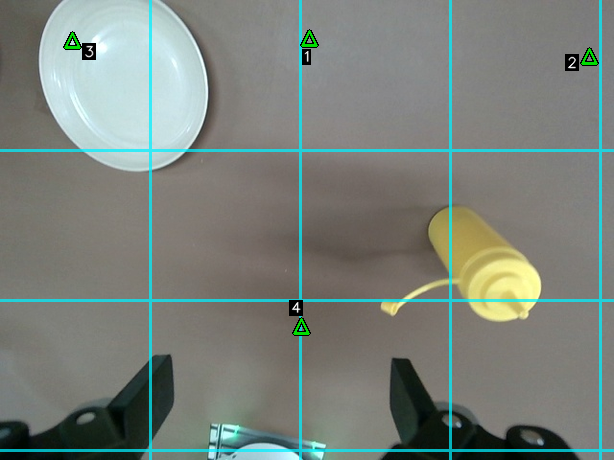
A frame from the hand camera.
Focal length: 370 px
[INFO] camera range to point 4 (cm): 54.2
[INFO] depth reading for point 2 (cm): 39.4
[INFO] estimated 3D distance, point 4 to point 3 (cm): 46.0
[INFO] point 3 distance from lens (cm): 42.4
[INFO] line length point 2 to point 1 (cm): 30.2
